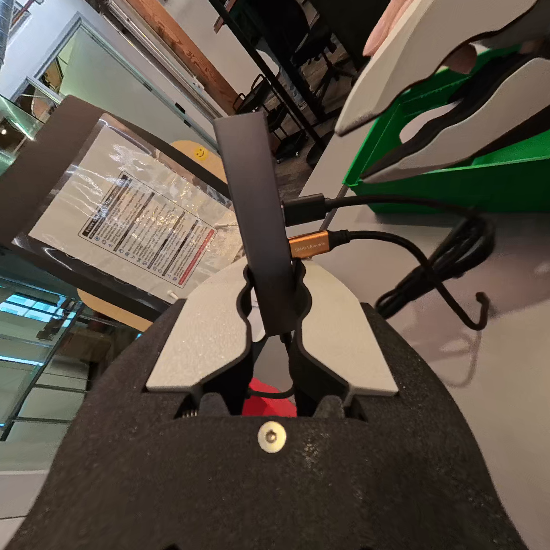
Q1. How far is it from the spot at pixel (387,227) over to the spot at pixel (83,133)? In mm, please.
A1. 546 mm

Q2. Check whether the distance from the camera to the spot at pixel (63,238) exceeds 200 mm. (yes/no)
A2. yes

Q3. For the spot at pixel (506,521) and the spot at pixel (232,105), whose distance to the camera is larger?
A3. the spot at pixel (232,105)

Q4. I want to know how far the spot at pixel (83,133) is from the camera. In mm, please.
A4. 382 mm

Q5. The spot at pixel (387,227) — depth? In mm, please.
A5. 424 mm

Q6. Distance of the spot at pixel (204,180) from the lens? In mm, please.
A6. 425 mm

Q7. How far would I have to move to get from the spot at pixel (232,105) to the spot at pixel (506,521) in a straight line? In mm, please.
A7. 3227 mm

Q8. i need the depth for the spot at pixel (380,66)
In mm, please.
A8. 105 mm

